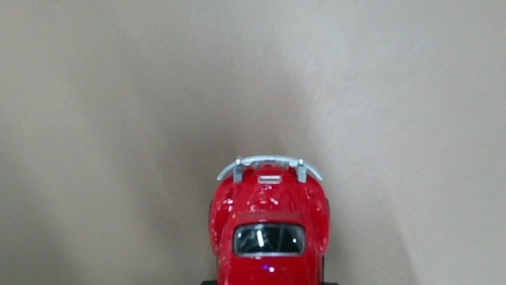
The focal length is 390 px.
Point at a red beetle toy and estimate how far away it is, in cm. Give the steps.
Pixel: (270, 208)
Endpoints: (218, 280), (322, 280)
Span in the image = 322 − 218 = 104 px
Real span ≈ 3.7 cm
Distance from the camera = focal length × real span ÷ span in the image = 390 × 3.7 ÷ 104 = 13.9 cm
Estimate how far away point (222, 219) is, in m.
0.16
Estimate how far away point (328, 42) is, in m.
0.22
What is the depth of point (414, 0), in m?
0.22
